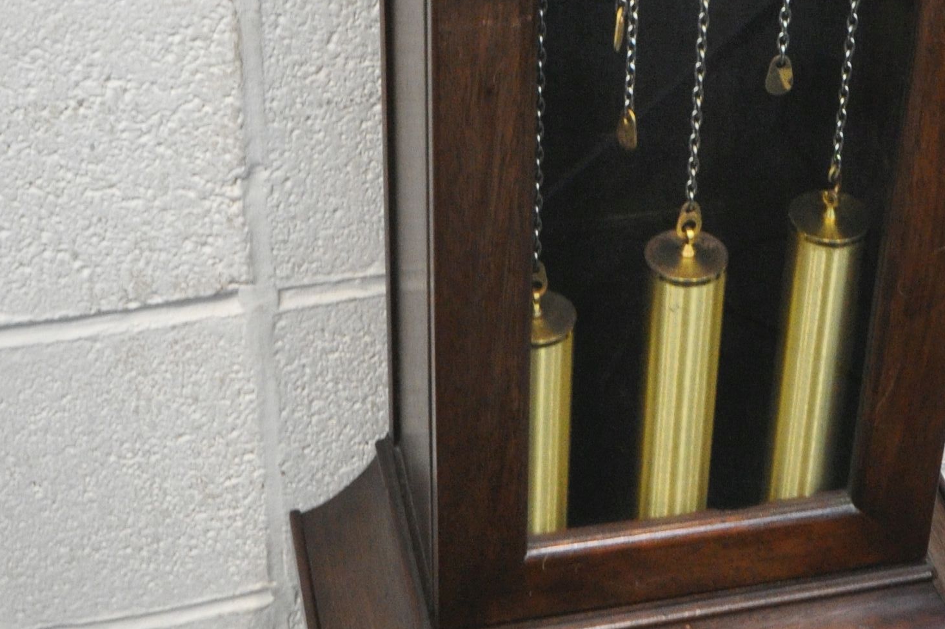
Operator: If I drew a straight line from the point at (797, 136) to the cylindrical brass weight @ (814, 342), how long would it be?
Robot: It comes to 0.13 m.
Operator: So how far is the point at (39, 169) from the point at (42, 564)?
Robot: roughly 0.31 m
Operator: Estimate how far from the lens the cylindrical brass weight @ (814, 342) is.
Robot: I'd estimate 1.57 m.
Operator: what depth is the point at (42, 564) at
Robot: 1.74 m.
Operator: Is the point at (39, 169) at less than 3.2 m from the camera? Return a boolean.
Robot: true
Operator: So how far away from us is the point at (354, 215) in this picture?
Robot: It's roughly 1.68 m from the lens.
Operator: Guess how far the point at (797, 136) is from the lens.
Robot: The point at (797, 136) sits about 1.52 m away.
